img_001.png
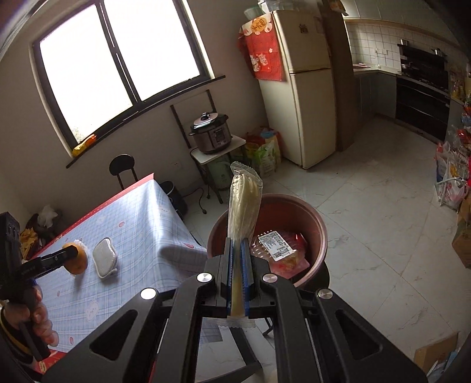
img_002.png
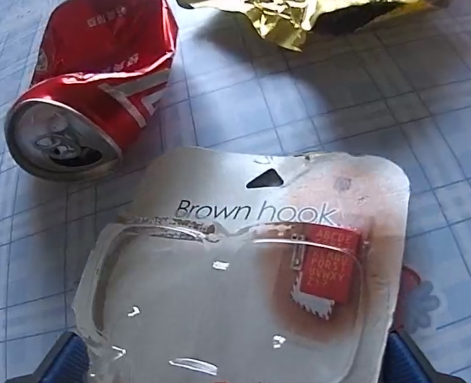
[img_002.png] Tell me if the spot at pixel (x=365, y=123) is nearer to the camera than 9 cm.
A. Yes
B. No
B

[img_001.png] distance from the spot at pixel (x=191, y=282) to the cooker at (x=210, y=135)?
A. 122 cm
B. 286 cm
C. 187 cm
A

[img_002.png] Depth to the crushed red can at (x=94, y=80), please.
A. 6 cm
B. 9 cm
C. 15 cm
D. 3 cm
C

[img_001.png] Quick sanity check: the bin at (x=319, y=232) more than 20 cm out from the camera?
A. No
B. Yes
B

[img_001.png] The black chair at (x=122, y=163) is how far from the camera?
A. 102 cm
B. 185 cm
A

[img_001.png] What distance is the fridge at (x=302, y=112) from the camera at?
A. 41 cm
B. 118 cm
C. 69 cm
B

